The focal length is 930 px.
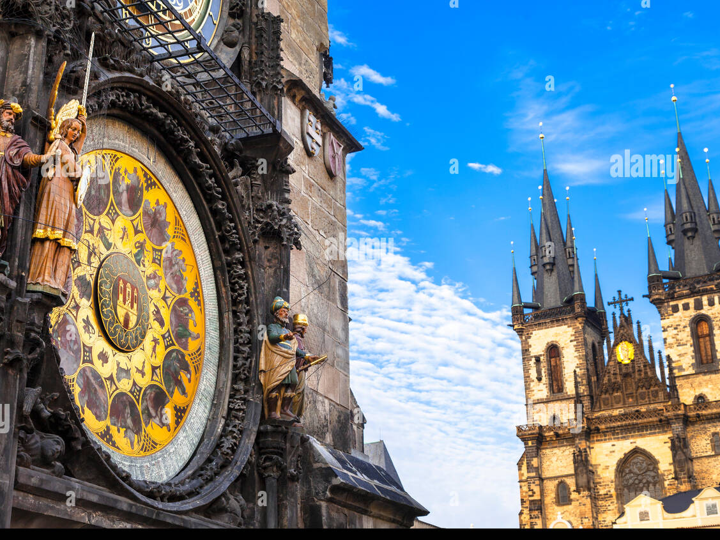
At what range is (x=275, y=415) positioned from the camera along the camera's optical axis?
6824 mm

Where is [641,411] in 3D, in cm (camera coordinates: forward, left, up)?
(6816, -2062, -1041)

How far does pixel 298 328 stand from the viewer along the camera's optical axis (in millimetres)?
7487

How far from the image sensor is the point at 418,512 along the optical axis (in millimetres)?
8774

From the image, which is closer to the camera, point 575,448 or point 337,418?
point 337,418

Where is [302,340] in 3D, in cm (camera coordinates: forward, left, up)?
(818, 51, -62)

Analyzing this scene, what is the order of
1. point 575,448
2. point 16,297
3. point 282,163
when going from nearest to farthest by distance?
point 16,297 < point 282,163 < point 575,448

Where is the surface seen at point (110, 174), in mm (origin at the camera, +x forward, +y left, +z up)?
(5986, 1606, 616)

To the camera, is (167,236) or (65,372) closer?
(65,372)

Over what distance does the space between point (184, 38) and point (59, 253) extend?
2776 millimetres

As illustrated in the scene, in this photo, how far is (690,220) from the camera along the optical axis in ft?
242

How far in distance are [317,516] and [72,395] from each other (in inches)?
113

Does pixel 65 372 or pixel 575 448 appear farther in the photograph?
pixel 575 448

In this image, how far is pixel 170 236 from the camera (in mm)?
6552

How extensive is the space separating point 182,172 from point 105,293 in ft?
4.24

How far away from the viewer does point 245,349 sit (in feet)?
22.5

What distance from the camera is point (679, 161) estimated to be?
79.1 metres

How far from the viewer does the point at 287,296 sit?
7.58m

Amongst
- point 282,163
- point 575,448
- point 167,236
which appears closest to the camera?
point 167,236

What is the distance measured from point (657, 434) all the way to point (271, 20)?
64804 millimetres

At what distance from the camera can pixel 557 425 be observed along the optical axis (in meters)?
71.3

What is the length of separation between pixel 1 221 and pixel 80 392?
1221 millimetres
